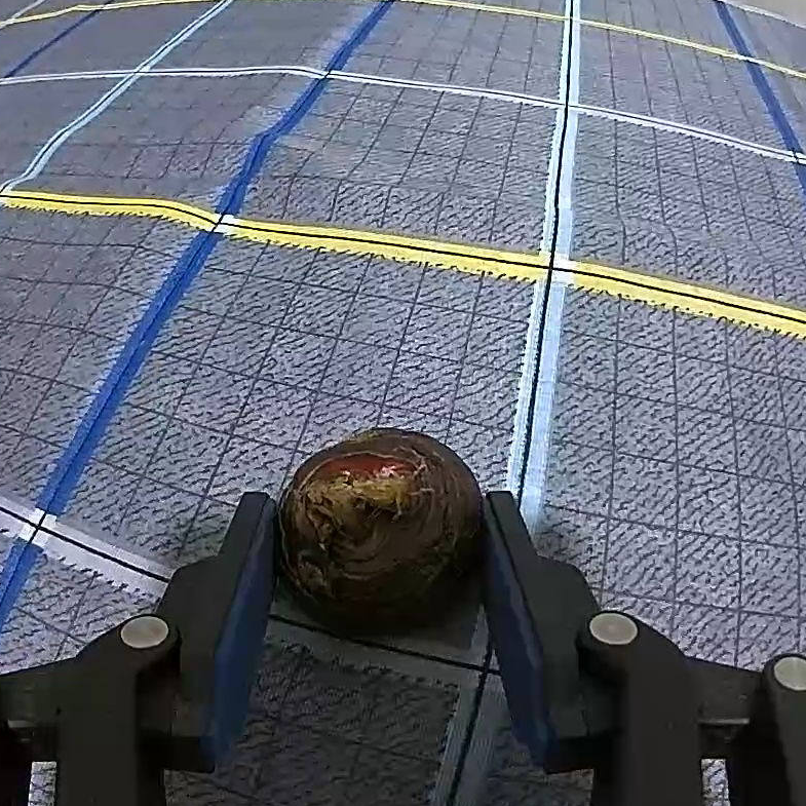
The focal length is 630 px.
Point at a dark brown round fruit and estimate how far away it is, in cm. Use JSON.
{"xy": [379, 526], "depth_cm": 10.2}
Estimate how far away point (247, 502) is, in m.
0.11
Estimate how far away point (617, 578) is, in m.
0.12
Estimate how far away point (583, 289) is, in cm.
16.9
